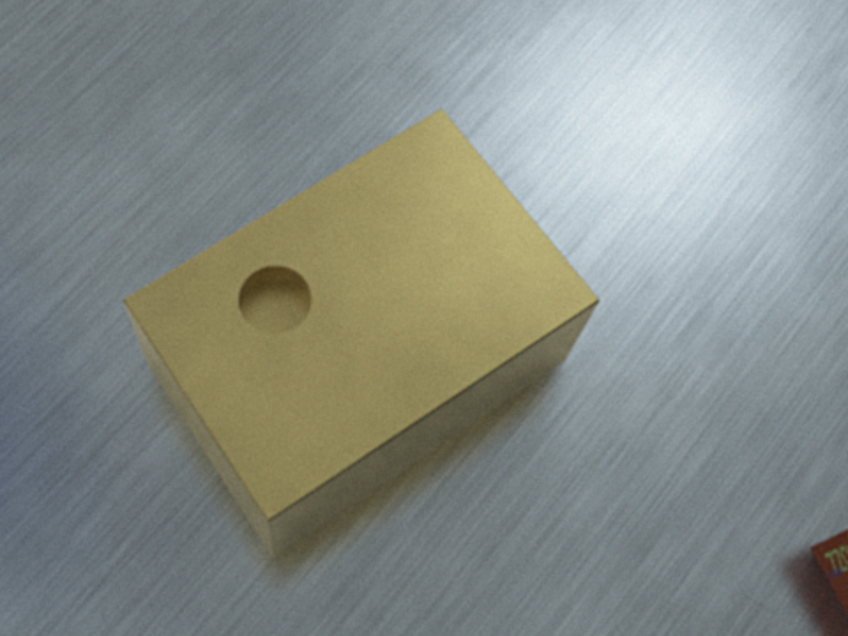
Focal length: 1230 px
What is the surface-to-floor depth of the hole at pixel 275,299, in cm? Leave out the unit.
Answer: 1.2
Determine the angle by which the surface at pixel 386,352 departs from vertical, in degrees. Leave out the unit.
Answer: 90
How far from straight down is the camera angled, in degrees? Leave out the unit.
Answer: 21
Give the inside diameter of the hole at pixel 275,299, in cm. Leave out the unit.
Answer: 2.2
